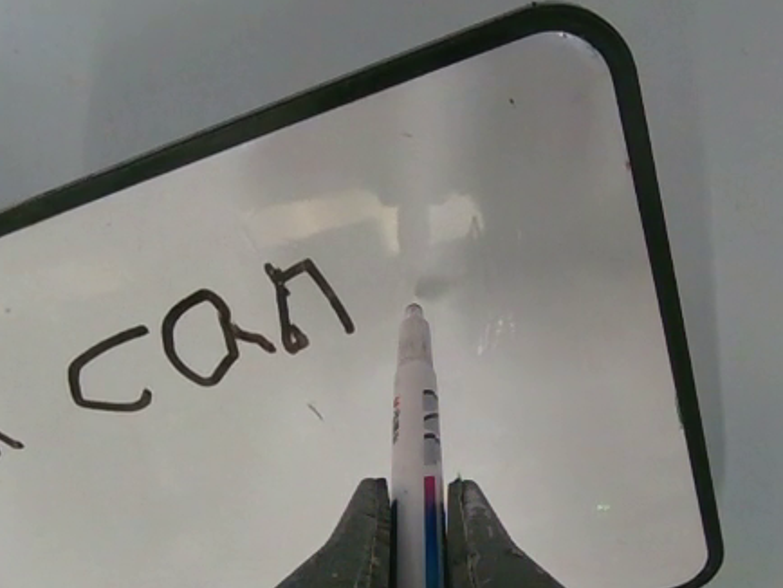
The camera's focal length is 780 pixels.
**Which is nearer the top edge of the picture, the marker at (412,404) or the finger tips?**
the marker at (412,404)

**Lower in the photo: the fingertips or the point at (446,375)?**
the fingertips

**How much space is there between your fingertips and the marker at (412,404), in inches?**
0.8

